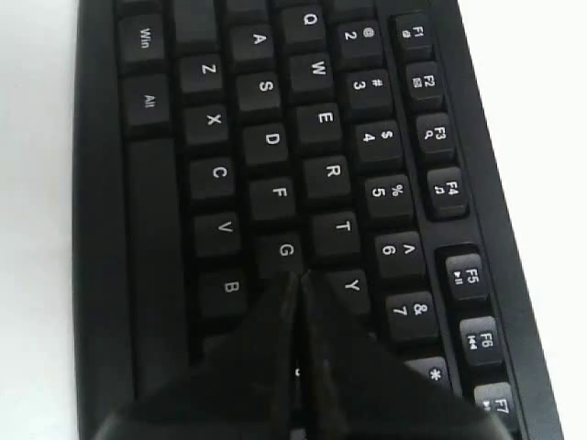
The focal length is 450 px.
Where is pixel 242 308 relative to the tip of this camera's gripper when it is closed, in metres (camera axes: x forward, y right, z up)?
(0.018, -0.017, 0.001)

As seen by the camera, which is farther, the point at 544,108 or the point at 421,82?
the point at 544,108

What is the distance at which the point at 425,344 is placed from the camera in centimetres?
13.6

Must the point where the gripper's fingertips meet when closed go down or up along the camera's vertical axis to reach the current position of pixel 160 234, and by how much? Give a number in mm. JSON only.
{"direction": "up", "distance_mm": 23}

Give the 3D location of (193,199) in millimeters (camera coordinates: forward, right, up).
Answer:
(146, -32, 1)

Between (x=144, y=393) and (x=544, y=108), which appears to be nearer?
(x=144, y=393)

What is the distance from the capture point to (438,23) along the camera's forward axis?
16.0 centimetres

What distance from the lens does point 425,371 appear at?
132 millimetres

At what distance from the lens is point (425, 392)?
61mm

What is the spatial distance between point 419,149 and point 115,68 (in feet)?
0.357

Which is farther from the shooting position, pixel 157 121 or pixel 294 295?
pixel 157 121

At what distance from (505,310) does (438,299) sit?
0.79 inches

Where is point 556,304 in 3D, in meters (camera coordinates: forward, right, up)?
(0.159, 0.092, -0.036)

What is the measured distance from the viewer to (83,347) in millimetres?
143

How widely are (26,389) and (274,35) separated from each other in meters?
0.145

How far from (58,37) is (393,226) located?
0.147m

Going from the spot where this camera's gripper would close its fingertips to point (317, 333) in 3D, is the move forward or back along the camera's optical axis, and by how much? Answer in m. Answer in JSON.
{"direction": "back", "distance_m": 0.037}

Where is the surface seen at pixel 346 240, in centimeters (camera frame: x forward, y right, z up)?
(14.2, 1.7, -1.2)

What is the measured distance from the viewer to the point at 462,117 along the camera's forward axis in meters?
0.153

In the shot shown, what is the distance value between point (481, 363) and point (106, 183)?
0.130 metres

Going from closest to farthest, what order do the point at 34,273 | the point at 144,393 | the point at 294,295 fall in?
the point at 294,295 → the point at 144,393 → the point at 34,273

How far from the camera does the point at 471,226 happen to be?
0.145 m

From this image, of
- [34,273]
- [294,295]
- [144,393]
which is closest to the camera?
[294,295]

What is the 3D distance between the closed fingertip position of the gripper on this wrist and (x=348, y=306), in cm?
2.3

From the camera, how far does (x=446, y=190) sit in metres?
0.145

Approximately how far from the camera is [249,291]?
0.458 feet

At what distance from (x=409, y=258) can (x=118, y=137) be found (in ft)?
0.341
